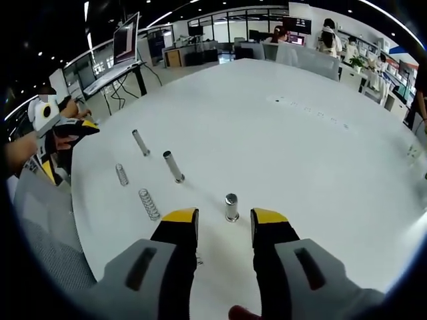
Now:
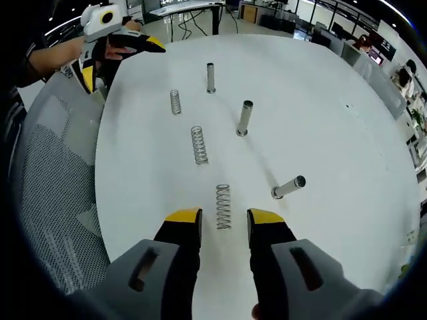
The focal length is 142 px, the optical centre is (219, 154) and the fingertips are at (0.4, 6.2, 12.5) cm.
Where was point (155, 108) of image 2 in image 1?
[109, 185]
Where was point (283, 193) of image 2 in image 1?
[235, 214]
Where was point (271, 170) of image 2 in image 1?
[219, 200]
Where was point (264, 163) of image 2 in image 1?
[211, 197]
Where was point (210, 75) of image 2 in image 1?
[139, 140]
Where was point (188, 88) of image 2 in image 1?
[128, 158]
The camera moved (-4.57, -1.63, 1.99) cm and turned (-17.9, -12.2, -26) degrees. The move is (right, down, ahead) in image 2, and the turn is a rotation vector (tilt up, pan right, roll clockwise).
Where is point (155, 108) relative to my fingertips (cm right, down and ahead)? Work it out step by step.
Same point in image 1: (109, 185)
Lens distortion: too large to triangulate
Estimated depth ~ 23.5 cm
Right of the camera ~ -11.8 cm
Down from the camera ~ -8.5 cm
Offset = (right, down, depth) - fingertips = (-11.8, -8.5, 23.5) - (0.4, 6.2, 12.5) = (-12.2, -14.7, 11.0) cm
Is that point where the fingertips would close? no
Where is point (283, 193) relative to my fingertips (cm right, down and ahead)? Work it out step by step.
Same point in image 1: (235, 214)
Lens distortion: too large to triangulate
Estimated depth ~ 14.6 cm
Right of the camera ~ 7.4 cm
Down from the camera ~ 4.5 cm
Offset = (right, down, depth) - fingertips = (7.4, 4.5, 14.6) - (0.4, 6.2, 12.5) = (7.0, -1.7, 2.1) cm
Is that point where the fingertips would close? no
